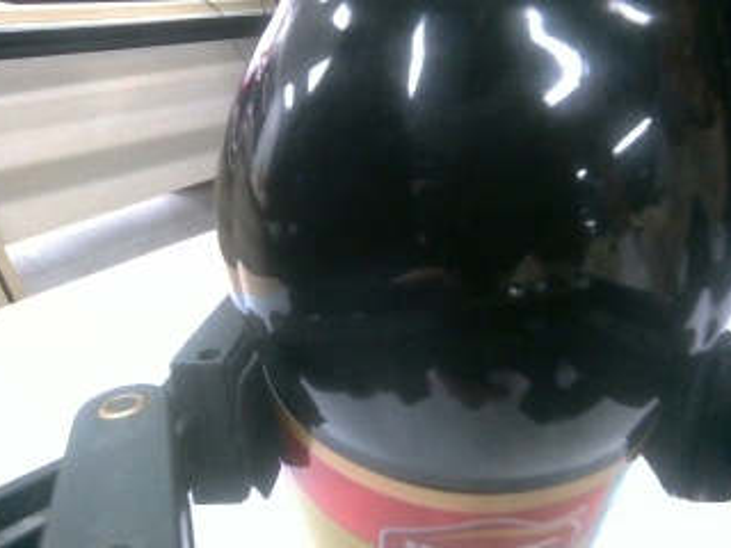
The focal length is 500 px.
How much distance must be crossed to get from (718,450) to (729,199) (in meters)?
0.043

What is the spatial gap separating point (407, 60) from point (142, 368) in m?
0.246

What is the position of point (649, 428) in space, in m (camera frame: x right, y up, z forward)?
(0.044, -0.024, 0.073)

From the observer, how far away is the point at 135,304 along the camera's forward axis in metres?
0.339

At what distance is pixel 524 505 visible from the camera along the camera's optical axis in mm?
73

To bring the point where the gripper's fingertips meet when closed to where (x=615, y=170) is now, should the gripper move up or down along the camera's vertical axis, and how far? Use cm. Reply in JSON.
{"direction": "up", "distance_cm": 1.8}

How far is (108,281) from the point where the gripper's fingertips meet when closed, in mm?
320

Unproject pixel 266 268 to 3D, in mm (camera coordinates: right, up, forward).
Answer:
(-13, 1, 66)

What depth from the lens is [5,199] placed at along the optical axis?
1.213m

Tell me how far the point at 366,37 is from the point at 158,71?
1.546 meters

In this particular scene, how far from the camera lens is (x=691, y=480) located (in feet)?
0.257

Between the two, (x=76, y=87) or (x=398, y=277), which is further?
(x=76, y=87)

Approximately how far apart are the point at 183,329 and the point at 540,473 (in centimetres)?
24.9

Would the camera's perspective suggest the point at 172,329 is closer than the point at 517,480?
No

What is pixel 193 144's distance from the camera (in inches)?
61.56

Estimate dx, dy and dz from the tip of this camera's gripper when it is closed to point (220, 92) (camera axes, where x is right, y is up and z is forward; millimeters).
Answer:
(-469, 576, 1461)

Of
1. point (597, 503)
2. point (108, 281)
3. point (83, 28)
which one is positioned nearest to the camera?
point (597, 503)

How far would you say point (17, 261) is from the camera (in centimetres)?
150.7

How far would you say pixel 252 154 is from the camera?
6.4cm

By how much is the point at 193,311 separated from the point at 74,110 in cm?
121.9

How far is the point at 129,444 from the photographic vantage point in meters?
0.066

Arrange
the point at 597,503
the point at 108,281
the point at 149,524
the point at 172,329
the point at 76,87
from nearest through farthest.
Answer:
the point at 149,524 < the point at 597,503 < the point at 172,329 < the point at 108,281 < the point at 76,87

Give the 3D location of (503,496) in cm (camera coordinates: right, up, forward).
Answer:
(2.0, -3.3, 7.2)

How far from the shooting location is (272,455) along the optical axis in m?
0.093

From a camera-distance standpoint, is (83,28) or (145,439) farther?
(83,28)

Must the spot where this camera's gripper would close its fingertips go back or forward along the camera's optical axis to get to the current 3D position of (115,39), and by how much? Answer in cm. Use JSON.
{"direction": "forward", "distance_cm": 89.9}

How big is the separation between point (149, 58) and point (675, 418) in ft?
5.080
